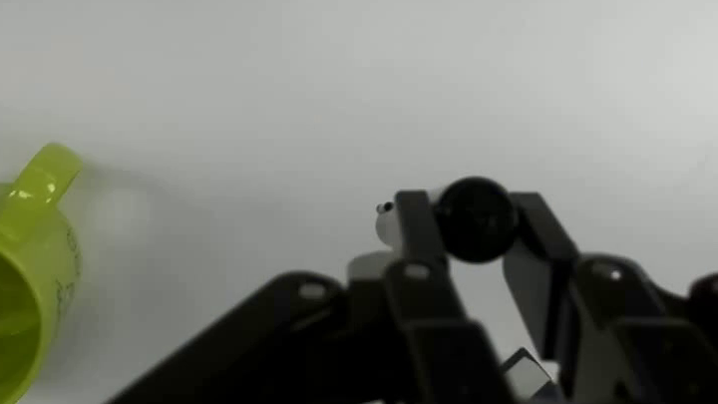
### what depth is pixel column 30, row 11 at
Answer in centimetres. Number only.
34.8

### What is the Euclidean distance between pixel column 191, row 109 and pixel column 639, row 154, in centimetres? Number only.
26.0

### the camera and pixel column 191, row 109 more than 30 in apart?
no

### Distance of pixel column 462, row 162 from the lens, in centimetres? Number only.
41.3

